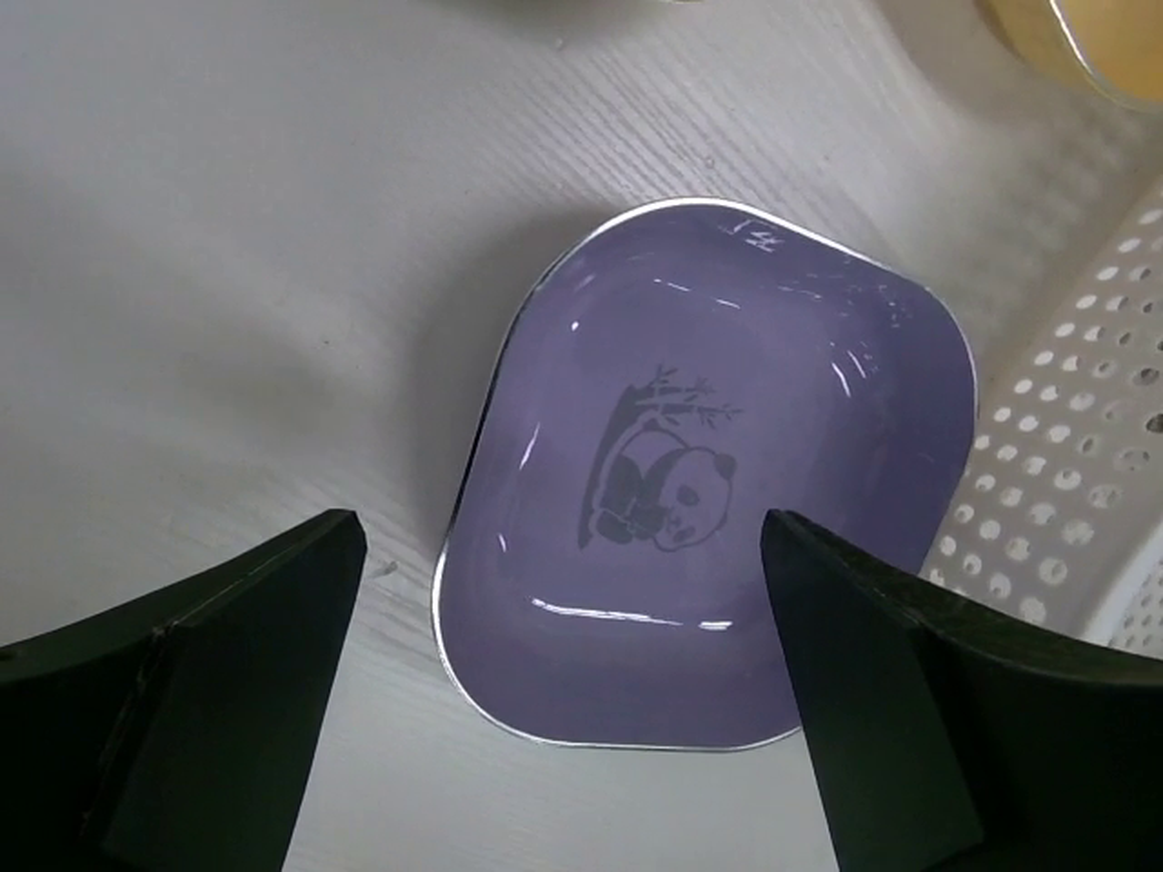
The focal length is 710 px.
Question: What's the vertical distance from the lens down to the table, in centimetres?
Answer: 18.0

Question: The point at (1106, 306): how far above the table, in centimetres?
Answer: 2.6

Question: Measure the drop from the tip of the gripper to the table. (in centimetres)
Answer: 4.9

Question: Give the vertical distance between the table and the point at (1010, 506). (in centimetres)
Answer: 4.4

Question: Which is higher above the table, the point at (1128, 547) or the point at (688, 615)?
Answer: point at (1128, 547)

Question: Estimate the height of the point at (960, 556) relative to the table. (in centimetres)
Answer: 3.9

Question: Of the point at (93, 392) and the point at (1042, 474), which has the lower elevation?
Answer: point at (93, 392)

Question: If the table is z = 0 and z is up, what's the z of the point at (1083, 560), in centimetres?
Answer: 7.3

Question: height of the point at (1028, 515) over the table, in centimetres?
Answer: 5.1

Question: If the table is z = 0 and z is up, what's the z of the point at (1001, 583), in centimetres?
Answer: 5.6

